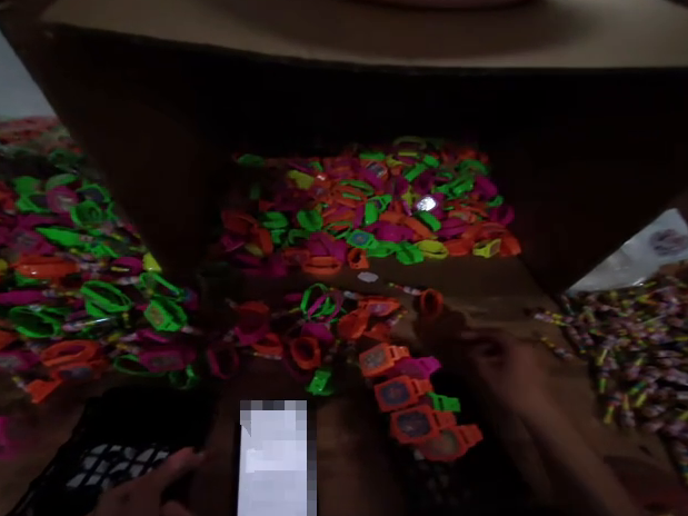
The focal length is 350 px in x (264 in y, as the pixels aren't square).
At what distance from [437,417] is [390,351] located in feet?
0.274

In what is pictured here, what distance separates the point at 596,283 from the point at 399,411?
376mm

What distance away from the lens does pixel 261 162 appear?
1.864 ft

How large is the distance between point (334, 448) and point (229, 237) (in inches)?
15.00

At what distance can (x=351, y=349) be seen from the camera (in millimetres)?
383

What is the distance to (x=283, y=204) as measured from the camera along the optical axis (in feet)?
1.791

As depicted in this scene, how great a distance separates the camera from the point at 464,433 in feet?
0.777

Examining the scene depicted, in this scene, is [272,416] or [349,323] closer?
[272,416]

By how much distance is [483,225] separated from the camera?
0.582 meters

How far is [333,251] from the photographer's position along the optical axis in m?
0.518

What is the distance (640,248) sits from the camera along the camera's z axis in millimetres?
445

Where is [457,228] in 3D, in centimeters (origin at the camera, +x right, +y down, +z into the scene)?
(17.8, -5.7, 57.6)

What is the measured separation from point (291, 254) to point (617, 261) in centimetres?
41.4

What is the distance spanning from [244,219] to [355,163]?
21.1 centimetres

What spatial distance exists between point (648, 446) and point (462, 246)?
395mm

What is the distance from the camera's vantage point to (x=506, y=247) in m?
0.555

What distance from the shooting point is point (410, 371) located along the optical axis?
0.941ft

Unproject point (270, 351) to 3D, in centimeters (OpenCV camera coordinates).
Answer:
(-8.1, 13.4, 36.5)

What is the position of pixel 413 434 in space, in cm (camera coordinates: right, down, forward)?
(5.6, 18.3, 24.5)
